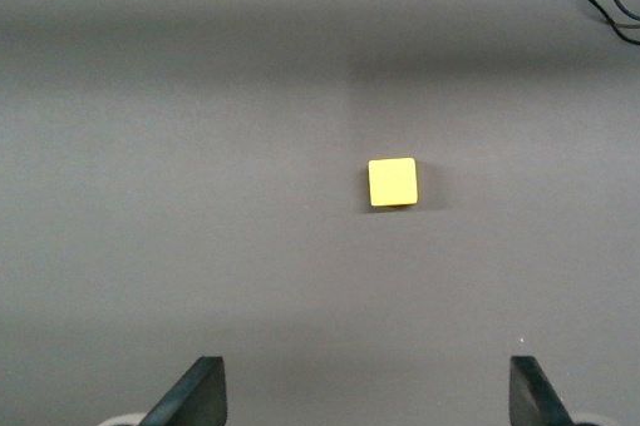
Q: Measure the width of the block at 393,182 from the image. No need to be exact.
A: about 0.05 m
Q: Along the viewing direction, how far away is the block at 393,182? No need to be exact.
A: about 0.53 m
